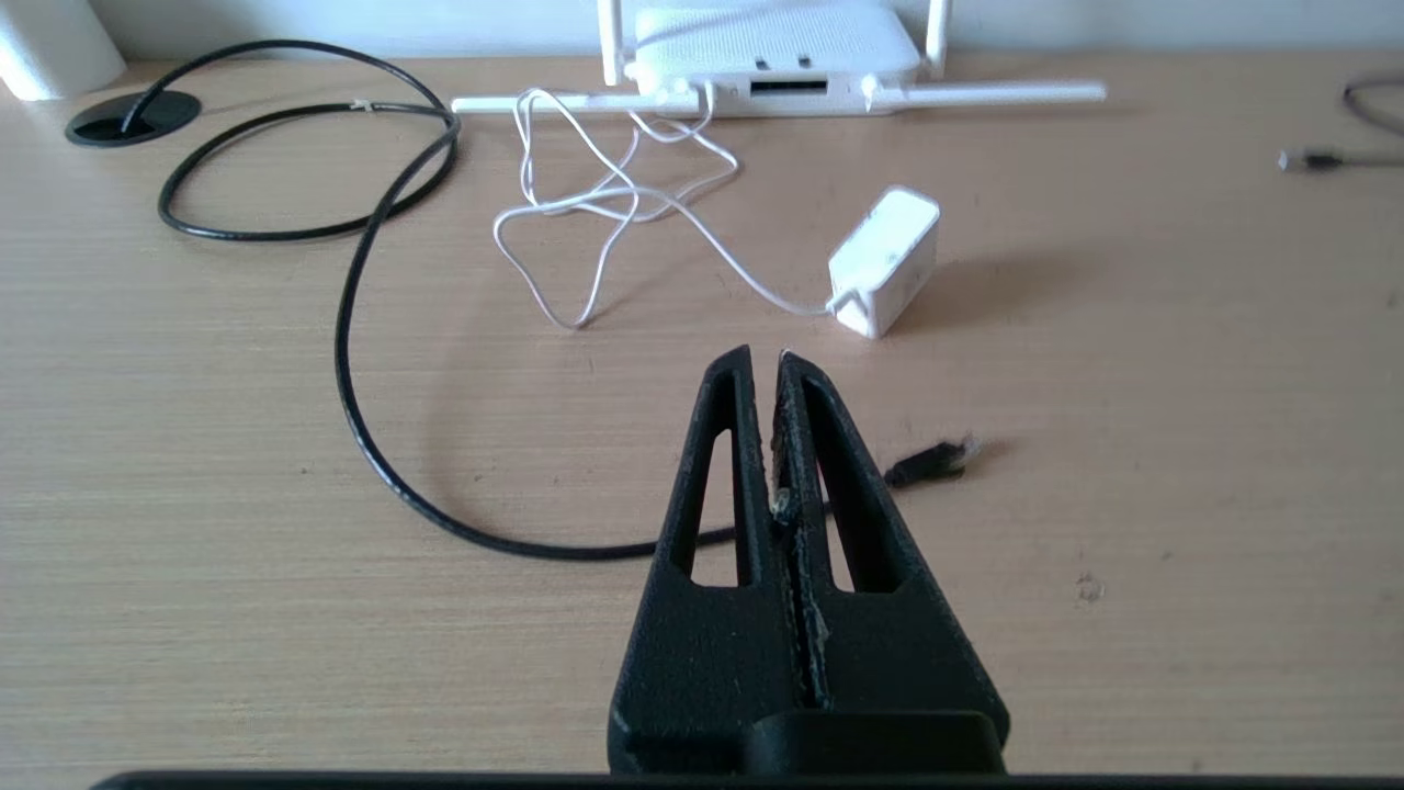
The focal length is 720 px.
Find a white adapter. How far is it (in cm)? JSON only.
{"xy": [884, 256], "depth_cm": 31.8}
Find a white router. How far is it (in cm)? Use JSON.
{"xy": [792, 58], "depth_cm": 46.8}
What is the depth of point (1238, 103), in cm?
47.7
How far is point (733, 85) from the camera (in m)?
0.472
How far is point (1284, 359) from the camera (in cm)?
33.1
